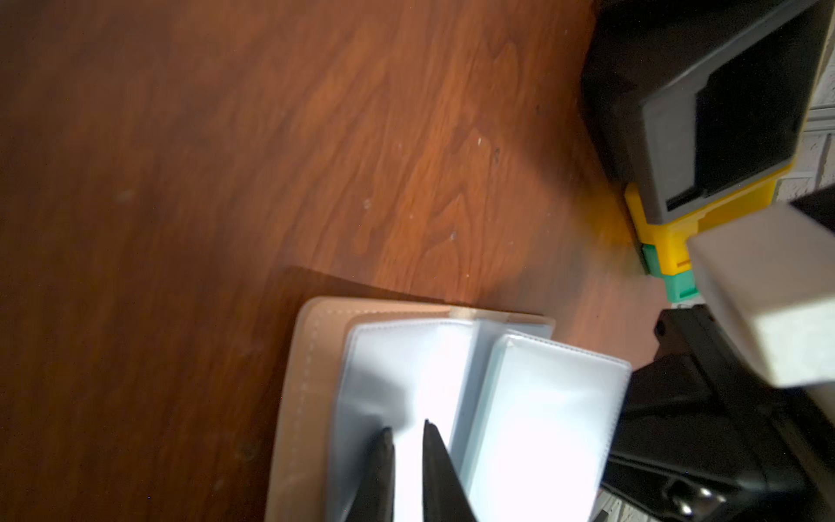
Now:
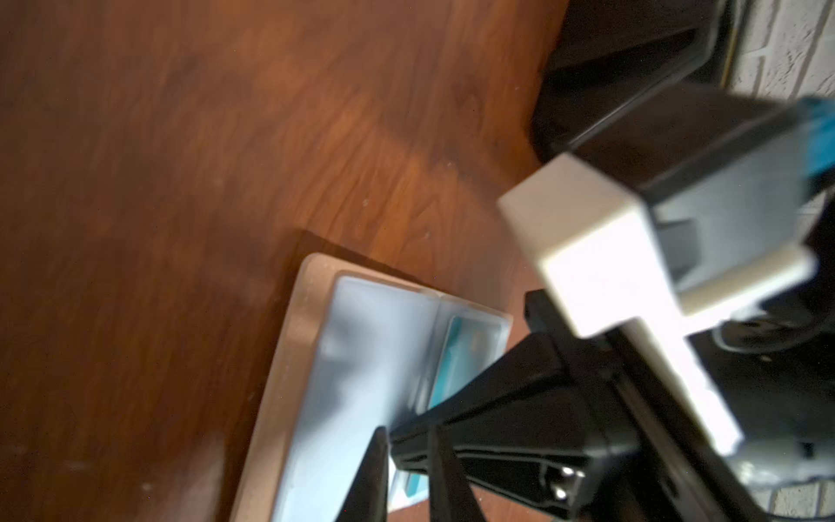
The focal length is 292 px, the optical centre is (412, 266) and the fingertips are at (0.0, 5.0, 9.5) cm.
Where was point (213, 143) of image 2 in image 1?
[109, 132]
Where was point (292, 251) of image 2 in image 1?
[262, 284]
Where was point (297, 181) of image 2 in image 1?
[264, 182]
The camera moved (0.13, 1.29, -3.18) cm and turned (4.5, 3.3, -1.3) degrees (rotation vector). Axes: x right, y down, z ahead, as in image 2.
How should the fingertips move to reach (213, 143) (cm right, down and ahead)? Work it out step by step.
In image 1: (109, 132)
Lens distortion: small
With the camera's turn undone = (109, 132) rotated by (-4.5, -3.3, 1.3) degrees = (86, 144)
Parallax in x = 86 - 213 = -127 px
Pixels from centre = 86 - 412 = -326 px
Depth = (focal length * move right - pixels from centre * move ahead) / parallax = (292 * 0.13 - (-326) * (-3.18)) / (-127) = (37.96 - 1036.68) / (-127) = -998.72 / (-127) = 7.9 cm
Right of the camera ≈ -5.4 cm
Down from the camera ≈ -3.1 cm
From the fingertips = (right, down, depth) - fingertips = (-5.4, -3.1, 7.9) - (0.0, 5.0, 9.5) = (-5.4, -8.1, -1.6) cm
Between the fingers? no
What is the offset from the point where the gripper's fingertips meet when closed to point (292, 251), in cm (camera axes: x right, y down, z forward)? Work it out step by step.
In image 1: (262, 284)
Lens distortion: small
With the camera's turn undone = (262, 284) rotated by (-4.5, -3.3, 1.3) degrees = (238, 304)
Parallax in x = 238 - 292 = -54 px
Pixels from centre = 238 - 412 = -174 px
Depth = (focal length * move right - pixels from centre * move ahead) / parallax = (292 * 0.13 - (-174) * (-3.18)) / (-54) = (37.96 - 553.32) / (-54) = -515.36 / (-54) = 9.5 cm
Right of the camera = (x - centre x) * depth / focal length = (292 - 412) * 9.5 / 292 = -3.9 cm
Down from the camera = (y - centre y) * depth / focal length = (251 - 266) * 9.5 / 292 = -0.5 cm
From the fingertips = (right, down, depth) - fingertips = (-3.9, -0.5, 9.5) - (0.0, 5.0, 9.5) = (-3.9, -5.5, 0.0) cm
Between the fingers? no
